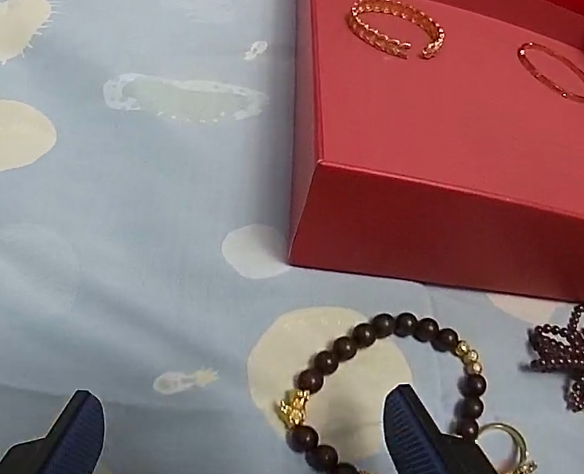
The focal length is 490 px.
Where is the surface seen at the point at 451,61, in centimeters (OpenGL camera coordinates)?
(9.5, 10.3, -26.5)

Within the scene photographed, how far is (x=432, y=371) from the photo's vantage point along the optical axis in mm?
153

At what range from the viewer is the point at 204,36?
0.788 feet

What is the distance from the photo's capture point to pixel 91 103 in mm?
198

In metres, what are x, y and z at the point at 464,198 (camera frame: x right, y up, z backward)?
(0.049, 0.011, -0.132)

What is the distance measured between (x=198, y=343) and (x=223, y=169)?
72mm

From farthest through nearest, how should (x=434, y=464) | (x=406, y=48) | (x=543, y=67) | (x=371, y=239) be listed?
1. (x=543, y=67)
2. (x=406, y=48)
3. (x=371, y=239)
4. (x=434, y=464)

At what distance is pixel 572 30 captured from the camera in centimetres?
31.2

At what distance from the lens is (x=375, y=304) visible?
0.164m

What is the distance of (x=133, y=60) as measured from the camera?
0.220 meters

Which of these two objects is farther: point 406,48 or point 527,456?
point 406,48

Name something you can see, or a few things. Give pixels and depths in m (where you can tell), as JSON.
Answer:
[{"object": "red open box", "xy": [478, 231], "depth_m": 0.144}, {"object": "dark bead bracelet", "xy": [322, 374]}, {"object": "thin red-gold bangle", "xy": [556, 69]}, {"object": "gold ring", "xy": [509, 447]}, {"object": "gold chain bangle", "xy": [395, 30]}]

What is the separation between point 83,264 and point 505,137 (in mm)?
206

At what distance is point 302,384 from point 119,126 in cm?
12.8

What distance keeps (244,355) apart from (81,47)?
18.0 centimetres

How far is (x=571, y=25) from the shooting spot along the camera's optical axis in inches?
12.17

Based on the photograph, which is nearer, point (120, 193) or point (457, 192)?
point (457, 192)

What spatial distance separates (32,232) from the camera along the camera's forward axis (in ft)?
0.514
